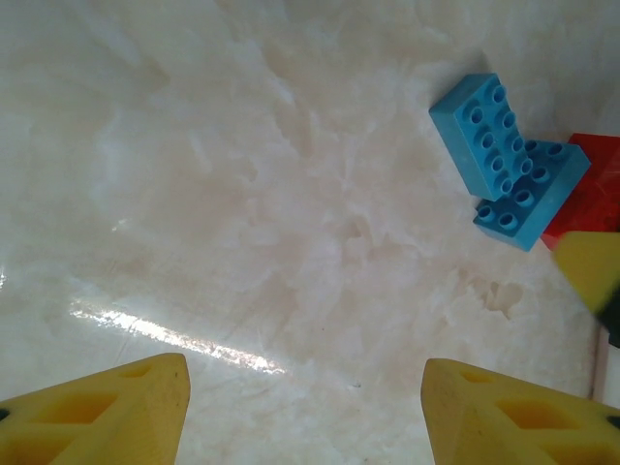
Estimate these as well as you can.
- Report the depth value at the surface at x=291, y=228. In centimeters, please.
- 20 cm
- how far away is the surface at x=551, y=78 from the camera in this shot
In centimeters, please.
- 23 cm
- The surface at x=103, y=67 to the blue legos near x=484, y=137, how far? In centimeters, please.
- 18 cm
